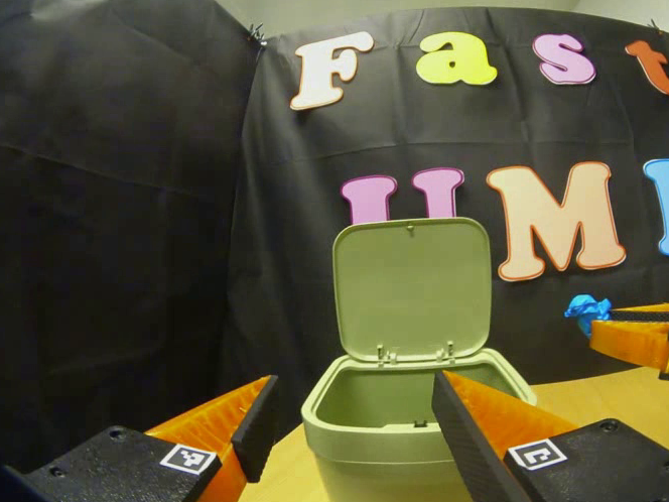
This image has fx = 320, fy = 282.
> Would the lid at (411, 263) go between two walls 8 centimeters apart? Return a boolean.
false
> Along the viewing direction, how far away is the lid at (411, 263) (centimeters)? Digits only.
37.3
